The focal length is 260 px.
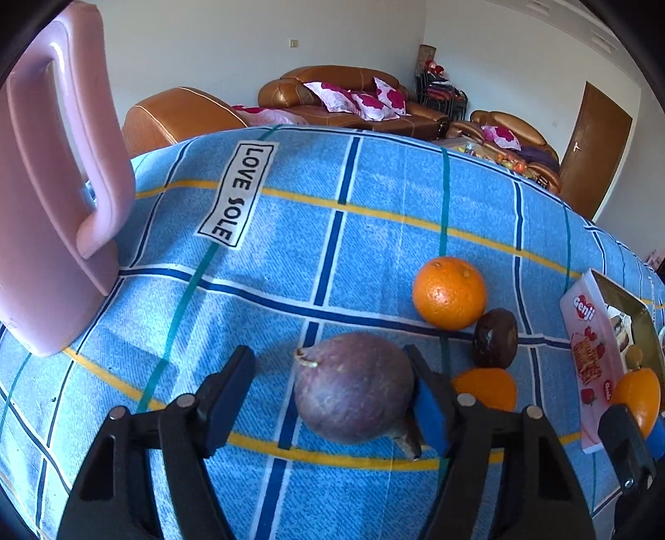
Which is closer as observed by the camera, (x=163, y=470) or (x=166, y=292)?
(x=163, y=470)

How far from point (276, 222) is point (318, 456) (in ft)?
0.47

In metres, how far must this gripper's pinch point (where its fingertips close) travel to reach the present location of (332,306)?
0.03

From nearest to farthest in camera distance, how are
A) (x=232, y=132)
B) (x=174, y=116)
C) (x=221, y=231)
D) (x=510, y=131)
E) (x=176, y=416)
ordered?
(x=176, y=416), (x=221, y=231), (x=232, y=132), (x=174, y=116), (x=510, y=131)

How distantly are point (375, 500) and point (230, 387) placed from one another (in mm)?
83

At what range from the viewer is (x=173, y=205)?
17.1 centimetres

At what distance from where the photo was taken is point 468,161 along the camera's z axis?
0.599 ft

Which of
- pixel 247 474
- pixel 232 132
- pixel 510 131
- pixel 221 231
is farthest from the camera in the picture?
pixel 510 131

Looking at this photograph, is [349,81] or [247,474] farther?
[349,81]

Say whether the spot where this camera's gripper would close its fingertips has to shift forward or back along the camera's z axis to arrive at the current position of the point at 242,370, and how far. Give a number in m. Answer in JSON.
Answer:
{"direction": "back", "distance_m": 0.034}

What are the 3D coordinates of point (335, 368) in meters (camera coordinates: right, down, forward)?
(0.003, 0.028, 0.082)

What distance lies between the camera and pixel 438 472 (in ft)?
0.29

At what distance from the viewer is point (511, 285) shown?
0.544ft

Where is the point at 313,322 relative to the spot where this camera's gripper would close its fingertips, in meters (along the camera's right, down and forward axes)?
(-0.006, -0.013, 0.012)

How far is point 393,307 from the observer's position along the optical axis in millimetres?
152

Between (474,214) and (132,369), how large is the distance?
25.9cm

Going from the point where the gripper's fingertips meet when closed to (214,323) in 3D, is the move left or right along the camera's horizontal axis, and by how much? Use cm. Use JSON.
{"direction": "left", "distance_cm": 6.0}

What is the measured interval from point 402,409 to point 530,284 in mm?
181

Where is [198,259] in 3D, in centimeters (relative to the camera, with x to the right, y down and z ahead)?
(-8.2, -1.6, 15.0)

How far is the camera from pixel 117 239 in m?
0.17

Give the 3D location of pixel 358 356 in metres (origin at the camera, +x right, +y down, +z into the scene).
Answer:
(0.011, 0.025, 0.083)

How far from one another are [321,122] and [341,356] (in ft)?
5.92

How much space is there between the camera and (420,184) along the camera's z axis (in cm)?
17.7

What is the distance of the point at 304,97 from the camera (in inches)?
66.24

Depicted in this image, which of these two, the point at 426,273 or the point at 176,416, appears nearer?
the point at 176,416

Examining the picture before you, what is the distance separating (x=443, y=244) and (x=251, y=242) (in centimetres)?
13.7

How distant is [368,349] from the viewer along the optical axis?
0.280 ft
